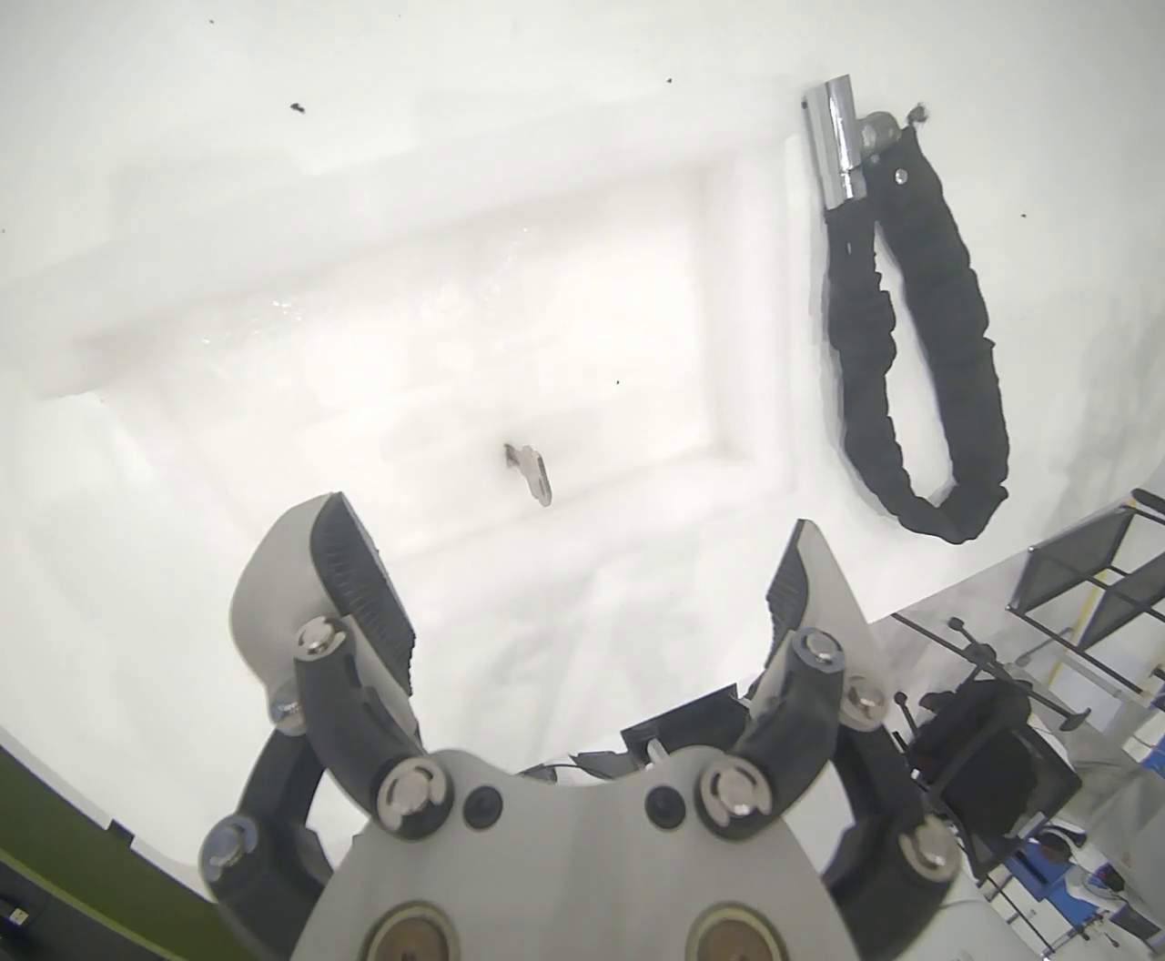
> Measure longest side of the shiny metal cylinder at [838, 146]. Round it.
It measures roughly 5 cm.
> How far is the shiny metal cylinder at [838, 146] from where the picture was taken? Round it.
Roughly 18 cm from the viewpoint.
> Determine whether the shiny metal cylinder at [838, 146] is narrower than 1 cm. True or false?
False
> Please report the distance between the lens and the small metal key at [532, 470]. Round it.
About 19 cm.
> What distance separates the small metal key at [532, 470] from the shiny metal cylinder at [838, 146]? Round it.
Roughly 19 cm in a straight line.
